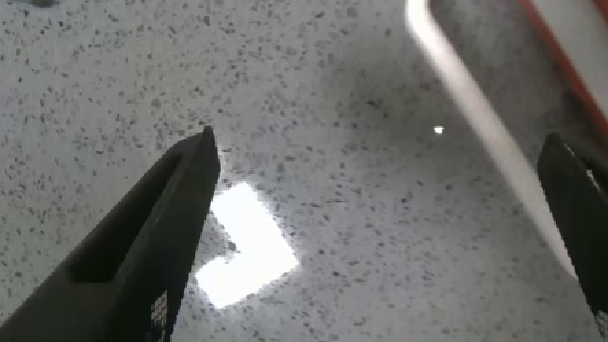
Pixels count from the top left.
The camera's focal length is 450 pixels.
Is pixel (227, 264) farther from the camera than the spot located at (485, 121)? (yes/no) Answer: Yes
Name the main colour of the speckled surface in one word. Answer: Grey
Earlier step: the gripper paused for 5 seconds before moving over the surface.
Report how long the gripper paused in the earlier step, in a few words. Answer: 5 seconds
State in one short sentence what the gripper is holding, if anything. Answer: The gripper is not holding anything.
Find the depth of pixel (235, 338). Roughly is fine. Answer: Estimated at 0.24 meters.
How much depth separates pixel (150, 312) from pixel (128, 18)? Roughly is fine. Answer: Estimated 0.14 meters.
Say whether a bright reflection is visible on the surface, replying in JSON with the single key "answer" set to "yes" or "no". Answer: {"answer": "yes"}
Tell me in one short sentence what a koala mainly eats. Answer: A koala mainly eats eucalyptus leaves.
